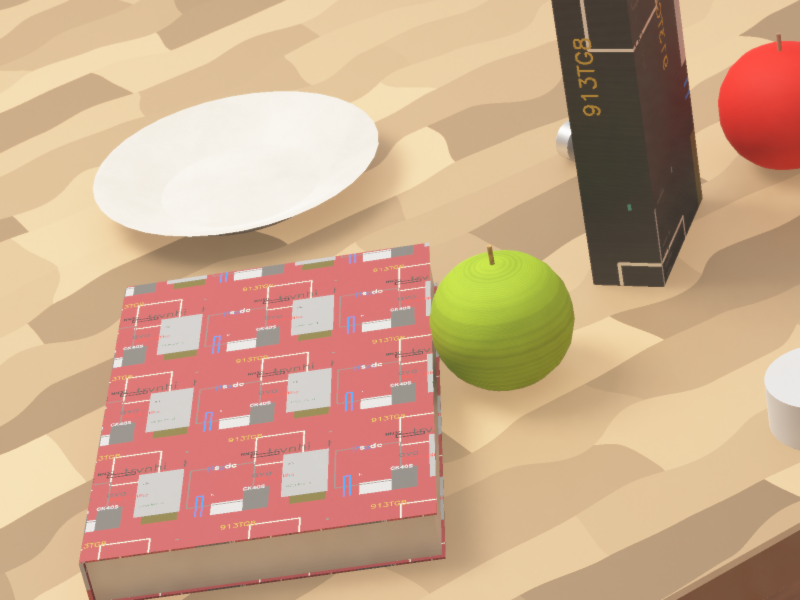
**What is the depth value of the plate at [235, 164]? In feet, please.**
4.9 feet.

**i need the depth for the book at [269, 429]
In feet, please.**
3.9 feet.

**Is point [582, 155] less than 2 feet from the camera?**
No.

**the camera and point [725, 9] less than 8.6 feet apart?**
Yes.

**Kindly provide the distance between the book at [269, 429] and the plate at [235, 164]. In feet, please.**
1.0 feet.

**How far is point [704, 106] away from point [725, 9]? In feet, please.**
0.4 feet.

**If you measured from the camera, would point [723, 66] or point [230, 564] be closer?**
Point [230, 564].

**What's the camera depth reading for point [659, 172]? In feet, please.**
4.2 feet.

